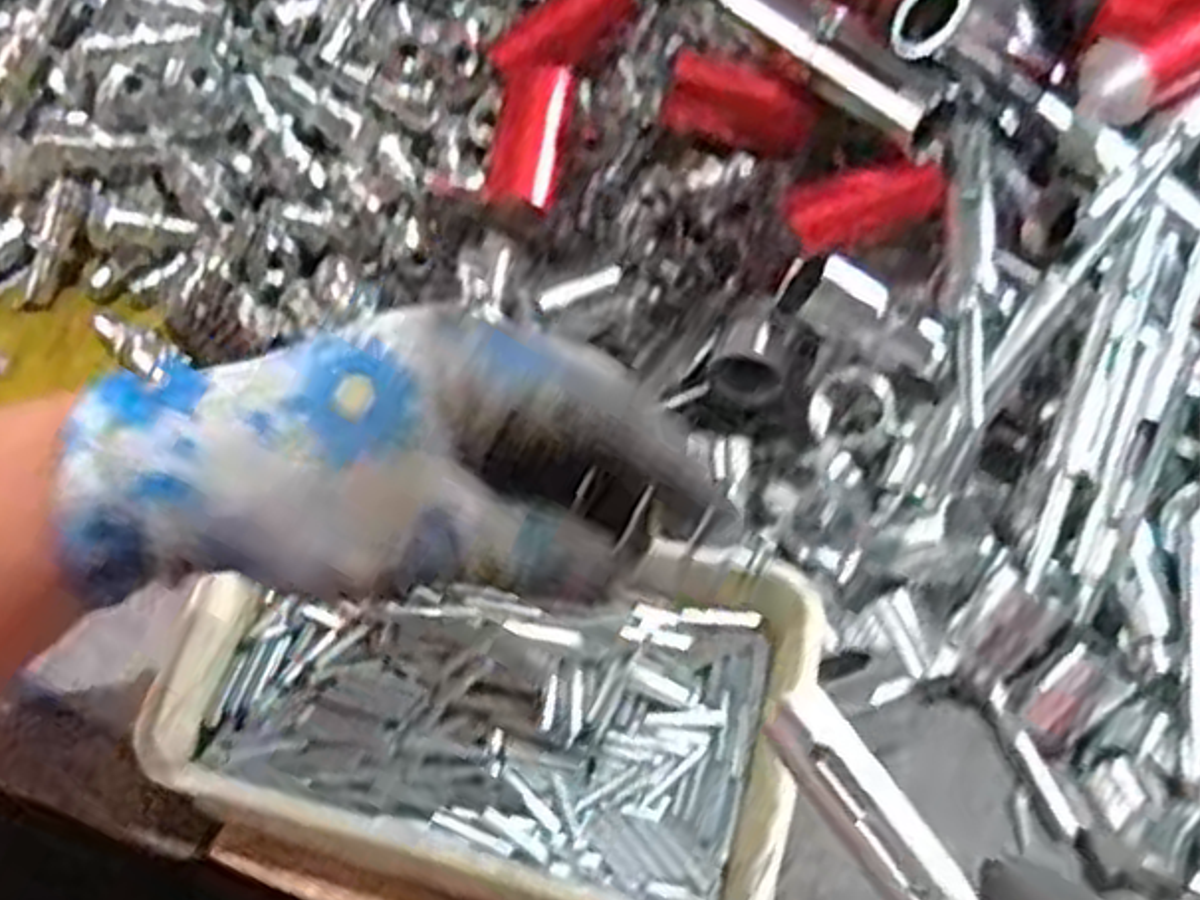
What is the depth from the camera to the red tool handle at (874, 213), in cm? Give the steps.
Edges: (788, 227), (945, 181)
Actual span across the line of sight ≈ 6.4 cm
Span in pixels = √((945 - 788)² + (227 - 181)²) = 164 px
Focal length ≈ 1290 px
Depth = focal length · actual span / span in pixels = 1290 · 6.4 / 164 = 50.3 cm
